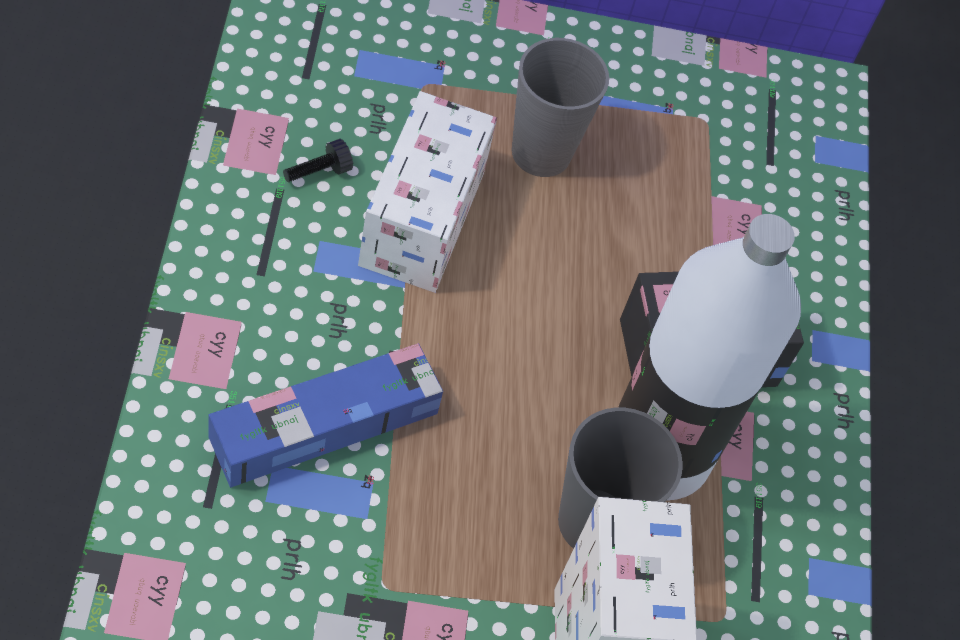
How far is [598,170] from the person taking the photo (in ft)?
4.830

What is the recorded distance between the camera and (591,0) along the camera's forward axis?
1.653 m

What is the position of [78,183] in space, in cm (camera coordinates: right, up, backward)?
(-52.6, 17.9, -218.3)

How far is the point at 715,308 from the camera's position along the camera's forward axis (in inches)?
43.53

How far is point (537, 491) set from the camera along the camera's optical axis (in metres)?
1.300

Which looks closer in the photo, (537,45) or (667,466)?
(667,466)

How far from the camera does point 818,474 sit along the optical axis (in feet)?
4.412

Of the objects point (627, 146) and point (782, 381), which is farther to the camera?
point (627, 146)

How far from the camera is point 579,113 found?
137.1 cm

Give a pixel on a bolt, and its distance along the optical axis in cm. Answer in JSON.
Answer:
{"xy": [332, 159], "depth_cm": 141.6}

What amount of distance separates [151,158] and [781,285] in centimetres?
130.5

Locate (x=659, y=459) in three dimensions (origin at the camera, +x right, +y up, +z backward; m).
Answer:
(0.133, -0.103, -1.234)

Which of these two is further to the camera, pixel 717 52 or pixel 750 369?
pixel 717 52

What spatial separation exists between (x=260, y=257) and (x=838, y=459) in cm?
50.1

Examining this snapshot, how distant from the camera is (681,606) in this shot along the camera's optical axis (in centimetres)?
108.7

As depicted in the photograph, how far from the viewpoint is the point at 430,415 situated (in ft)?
4.324

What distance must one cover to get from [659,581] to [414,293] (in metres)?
0.384

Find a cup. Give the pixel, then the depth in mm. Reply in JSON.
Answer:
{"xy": [561, 84], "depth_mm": 1438}

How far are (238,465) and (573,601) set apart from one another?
0.880ft
